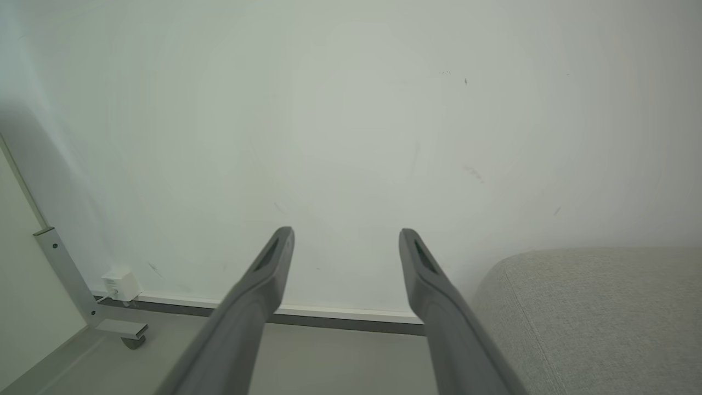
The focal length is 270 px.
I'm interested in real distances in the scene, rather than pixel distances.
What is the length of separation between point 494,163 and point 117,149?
34.66 inches

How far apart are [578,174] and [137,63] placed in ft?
2.989

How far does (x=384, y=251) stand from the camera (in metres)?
0.626

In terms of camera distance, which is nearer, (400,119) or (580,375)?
(580,375)

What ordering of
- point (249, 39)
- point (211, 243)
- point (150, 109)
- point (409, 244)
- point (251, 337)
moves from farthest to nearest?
1. point (211, 243)
2. point (150, 109)
3. point (249, 39)
4. point (409, 244)
5. point (251, 337)

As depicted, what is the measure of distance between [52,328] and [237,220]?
0.573 metres

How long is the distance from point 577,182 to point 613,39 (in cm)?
23.0

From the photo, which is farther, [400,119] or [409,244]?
[400,119]

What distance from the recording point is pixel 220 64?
524 mm

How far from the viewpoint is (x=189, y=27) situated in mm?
506

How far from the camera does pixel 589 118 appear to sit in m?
0.434

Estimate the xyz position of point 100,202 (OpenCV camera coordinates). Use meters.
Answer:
(-0.721, -0.048, 0.750)

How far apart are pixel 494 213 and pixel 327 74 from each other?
0.423 meters

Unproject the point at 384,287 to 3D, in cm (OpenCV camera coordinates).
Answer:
(8.5, 17.2, 67.1)

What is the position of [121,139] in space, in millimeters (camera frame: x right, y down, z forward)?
(-567, -196, 646)

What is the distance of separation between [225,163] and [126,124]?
0.269 m

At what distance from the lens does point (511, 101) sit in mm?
450

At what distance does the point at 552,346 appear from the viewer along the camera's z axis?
0.276 meters

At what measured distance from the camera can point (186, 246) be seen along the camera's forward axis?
29.50 inches

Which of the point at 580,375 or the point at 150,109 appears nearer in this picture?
the point at 580,375

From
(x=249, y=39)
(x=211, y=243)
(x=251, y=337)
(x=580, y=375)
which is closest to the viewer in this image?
(x=251, y=337)

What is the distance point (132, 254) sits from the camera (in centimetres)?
81.2

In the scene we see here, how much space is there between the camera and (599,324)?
0.880 feet
